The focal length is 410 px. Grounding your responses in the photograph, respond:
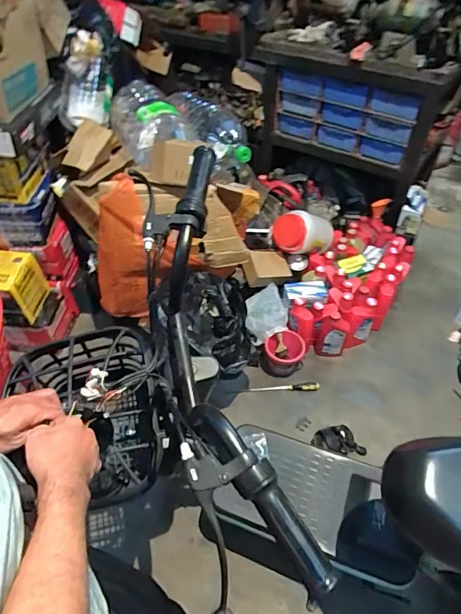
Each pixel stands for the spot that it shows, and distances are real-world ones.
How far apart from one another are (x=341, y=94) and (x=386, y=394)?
1262 mm

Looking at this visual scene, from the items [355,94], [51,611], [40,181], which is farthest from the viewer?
[355,94]

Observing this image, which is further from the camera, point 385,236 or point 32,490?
point 385,236

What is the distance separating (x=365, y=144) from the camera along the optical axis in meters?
1.837

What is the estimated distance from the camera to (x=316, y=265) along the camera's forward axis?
1783mm

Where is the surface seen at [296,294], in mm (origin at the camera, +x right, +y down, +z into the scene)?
(273, -52, 1688)

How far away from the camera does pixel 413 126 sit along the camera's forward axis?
1656mm

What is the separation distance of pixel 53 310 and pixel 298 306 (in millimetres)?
1014

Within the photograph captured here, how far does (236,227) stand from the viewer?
4.847 feet

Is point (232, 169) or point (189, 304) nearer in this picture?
point (189, 304)

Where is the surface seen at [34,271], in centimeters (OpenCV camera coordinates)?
(-77.1, -14.1, 160.3)

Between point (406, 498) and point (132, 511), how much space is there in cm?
97.3

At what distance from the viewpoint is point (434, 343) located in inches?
70.97

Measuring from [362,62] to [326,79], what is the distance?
180mm

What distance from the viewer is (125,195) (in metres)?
1.252

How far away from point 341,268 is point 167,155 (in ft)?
2.847

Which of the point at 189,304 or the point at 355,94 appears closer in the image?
the point at 189,304

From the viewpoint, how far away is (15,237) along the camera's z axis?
5.151 feet

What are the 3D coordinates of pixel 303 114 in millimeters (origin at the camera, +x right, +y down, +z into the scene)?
(345, -908, 1918)

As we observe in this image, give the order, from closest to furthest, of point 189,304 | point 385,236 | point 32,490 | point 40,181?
point 32,490 → point 189,304 → point 40,181 → point 385,236

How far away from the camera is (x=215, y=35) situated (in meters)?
1.879

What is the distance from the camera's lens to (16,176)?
4.512 feet

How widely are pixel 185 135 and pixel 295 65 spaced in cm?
65.3
